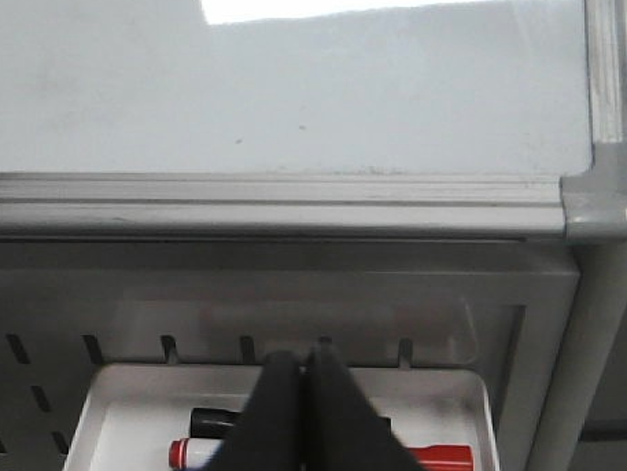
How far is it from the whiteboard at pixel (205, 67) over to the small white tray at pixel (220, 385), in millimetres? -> Around 183 millimetres.
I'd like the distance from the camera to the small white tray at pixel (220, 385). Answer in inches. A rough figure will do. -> Approximately 14 inches.
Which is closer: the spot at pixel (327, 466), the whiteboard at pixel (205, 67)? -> The spot at pixel (327, 466), I think.
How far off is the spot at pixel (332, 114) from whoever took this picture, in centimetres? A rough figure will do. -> It's 23 centimetres away.
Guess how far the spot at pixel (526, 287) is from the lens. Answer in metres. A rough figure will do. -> It's roughly 0.29 metres from the lens.
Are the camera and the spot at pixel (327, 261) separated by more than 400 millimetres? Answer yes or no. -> No.
